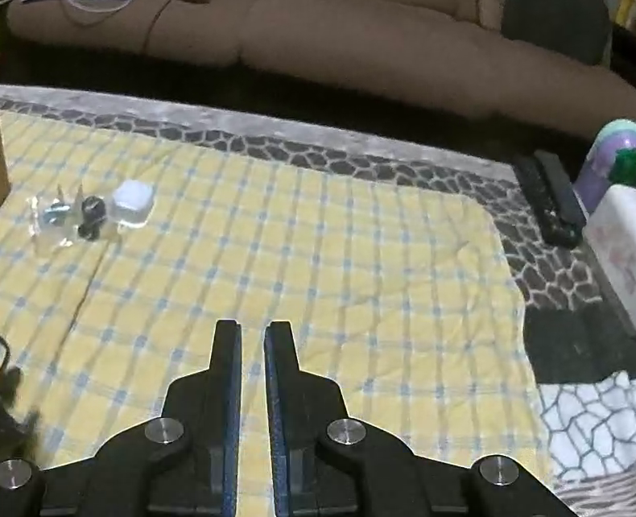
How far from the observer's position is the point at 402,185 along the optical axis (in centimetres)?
58.1

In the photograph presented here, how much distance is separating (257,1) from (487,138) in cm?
67.1

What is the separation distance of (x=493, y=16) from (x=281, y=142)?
1.158 m

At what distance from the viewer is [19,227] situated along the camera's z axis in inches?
15.69

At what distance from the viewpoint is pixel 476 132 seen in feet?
3.704

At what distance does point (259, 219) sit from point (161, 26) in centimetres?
73.5

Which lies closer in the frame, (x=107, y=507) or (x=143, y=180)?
(x=107, y=507)

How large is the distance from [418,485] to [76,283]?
0.367 m

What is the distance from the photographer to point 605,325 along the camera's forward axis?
455 mm

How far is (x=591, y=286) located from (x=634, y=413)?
16.9cm

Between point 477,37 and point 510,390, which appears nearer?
point 510,390

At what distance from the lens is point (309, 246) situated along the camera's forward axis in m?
0.470

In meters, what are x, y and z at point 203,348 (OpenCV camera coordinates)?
(-0.084, 0.068, 0.359)

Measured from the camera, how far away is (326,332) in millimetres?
396

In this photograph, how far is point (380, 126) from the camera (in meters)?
1.126

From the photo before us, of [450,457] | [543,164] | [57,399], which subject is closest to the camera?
[57,399]

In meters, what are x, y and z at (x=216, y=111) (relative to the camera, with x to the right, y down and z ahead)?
(-0.136, -0.198, 0.638)

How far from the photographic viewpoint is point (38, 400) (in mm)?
289

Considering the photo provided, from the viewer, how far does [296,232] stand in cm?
48.2

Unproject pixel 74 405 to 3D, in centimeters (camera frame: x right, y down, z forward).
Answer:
(-16.0, 10.4, 29.7)

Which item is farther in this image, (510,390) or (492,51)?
(492,51)

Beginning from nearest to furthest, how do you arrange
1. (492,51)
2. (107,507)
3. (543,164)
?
1. (107,507)
2. (543,164)
3. (492,51)

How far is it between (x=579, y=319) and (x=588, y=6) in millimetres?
1332
